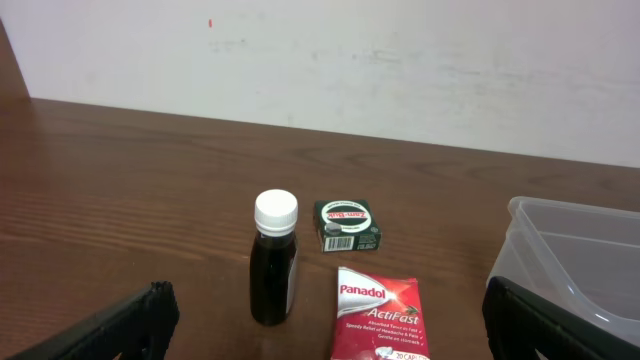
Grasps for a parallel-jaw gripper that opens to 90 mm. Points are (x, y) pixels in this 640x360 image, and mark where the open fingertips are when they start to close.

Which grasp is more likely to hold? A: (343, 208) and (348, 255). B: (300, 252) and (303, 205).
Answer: A

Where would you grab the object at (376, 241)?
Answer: [[310, 248], [389, 244]]

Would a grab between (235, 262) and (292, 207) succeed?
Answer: Yes

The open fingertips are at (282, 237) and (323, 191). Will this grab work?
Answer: No

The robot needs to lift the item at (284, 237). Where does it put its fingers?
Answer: [[240, 237], [310, 238]]

